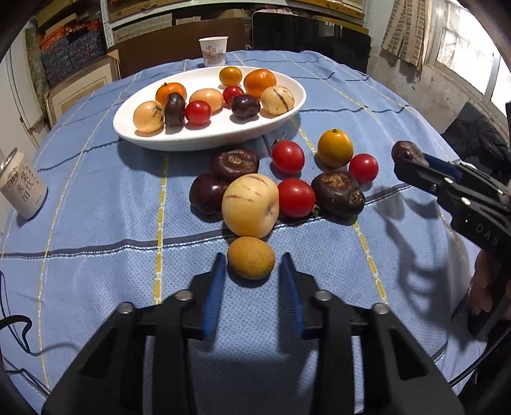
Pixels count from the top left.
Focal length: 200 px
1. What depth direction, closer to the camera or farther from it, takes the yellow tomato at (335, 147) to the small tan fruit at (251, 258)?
closer
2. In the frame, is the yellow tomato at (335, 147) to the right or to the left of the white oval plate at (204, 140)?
right
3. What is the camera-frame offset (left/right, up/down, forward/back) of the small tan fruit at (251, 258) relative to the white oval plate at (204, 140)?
1.5 inches right, 3.3 inches down, 1.7 inches back
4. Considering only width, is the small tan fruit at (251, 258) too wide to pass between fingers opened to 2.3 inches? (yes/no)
no
